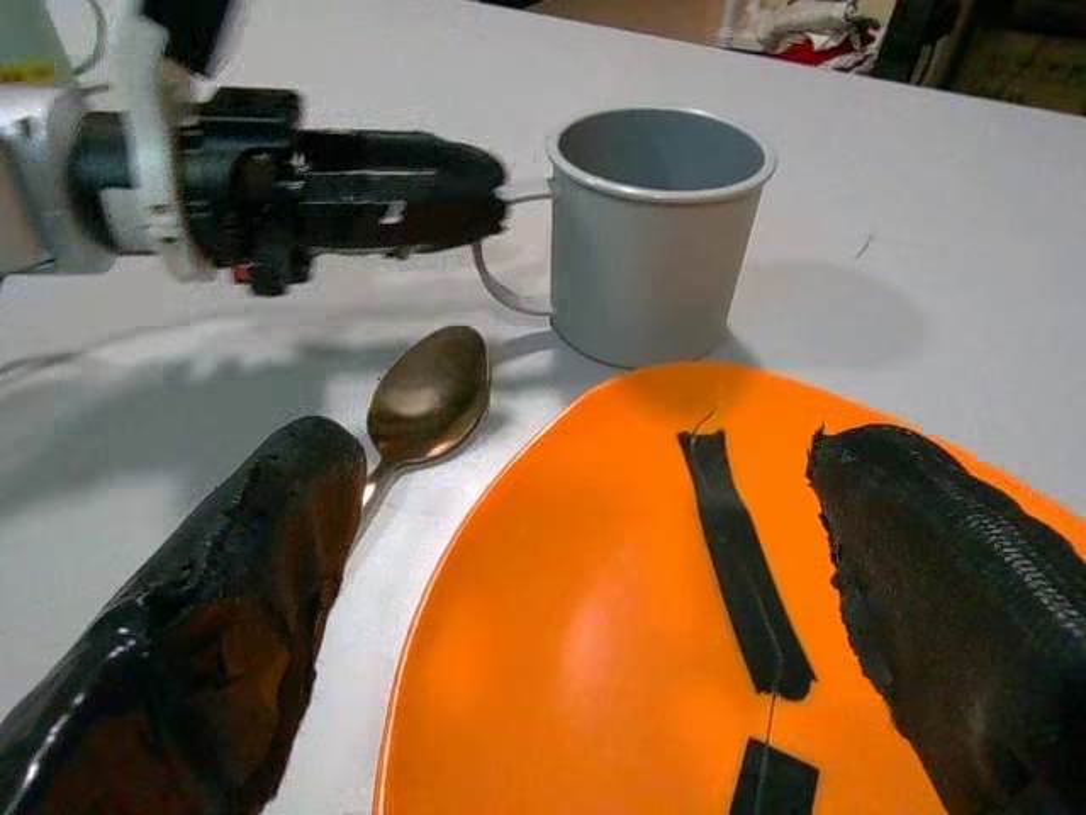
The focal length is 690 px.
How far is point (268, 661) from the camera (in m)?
0.071
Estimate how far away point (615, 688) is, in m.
0.193
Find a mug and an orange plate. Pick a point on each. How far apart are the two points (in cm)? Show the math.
Mug: pixel (647, 279), depth ≈ 26.0 cm
Orange plate: pixel (574, 680), depth ≈ 19.5 cm
Offset across the image ≈ 12.8 cm
Depth offset = 26.0 - 19.5 = 6.5 cm
Total distance = √(offset across the image² + depth offset²) = √(12.8² + 6.5²) = 14.4 cm
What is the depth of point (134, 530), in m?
0.229
